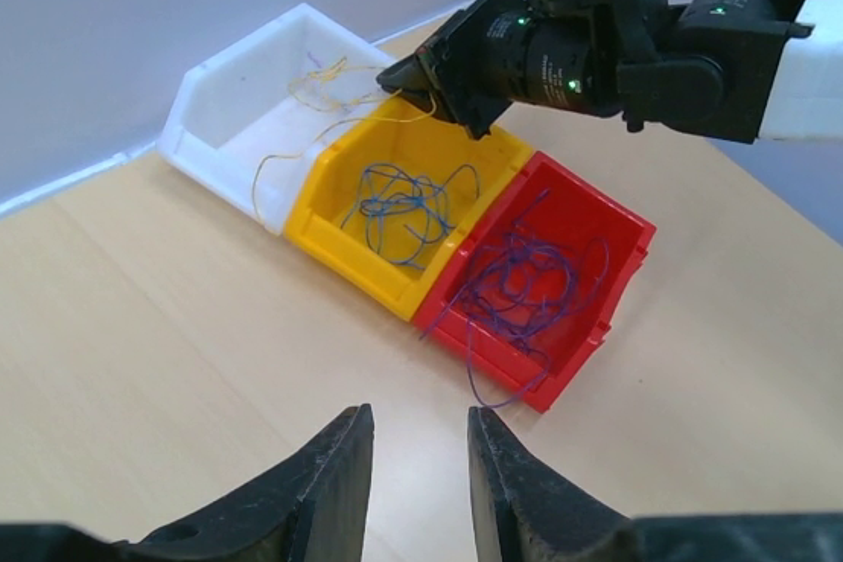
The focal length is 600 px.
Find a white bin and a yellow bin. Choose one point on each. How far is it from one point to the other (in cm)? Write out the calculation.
White bin: pixel (236, 114), depth: about 50.2 cm
Yellow bin: pixel (426, 145), depth: about 52.3 cm
Offset across the image: about 16.2 cm
Depth offset = 52.3 - 50.2 = 2.1 cm
Distance = sqrt(offset across the image^2 + depth offset^2) = sqrt(16.2^2 + 2.1^2) = 16.3 cm
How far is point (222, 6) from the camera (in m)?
0.462
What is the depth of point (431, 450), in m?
0.431
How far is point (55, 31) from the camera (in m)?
0.381
